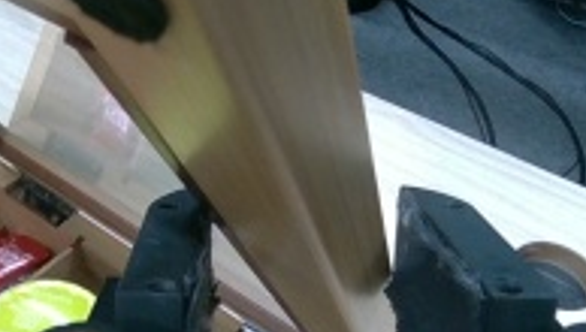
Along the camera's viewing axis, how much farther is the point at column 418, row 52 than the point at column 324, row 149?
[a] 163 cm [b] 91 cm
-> [a]
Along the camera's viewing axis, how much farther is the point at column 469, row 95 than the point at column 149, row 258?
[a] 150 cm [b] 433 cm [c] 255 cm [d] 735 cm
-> [a]
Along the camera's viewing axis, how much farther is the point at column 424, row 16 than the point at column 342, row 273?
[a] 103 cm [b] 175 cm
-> [b]
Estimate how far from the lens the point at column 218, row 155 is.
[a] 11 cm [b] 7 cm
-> [b]
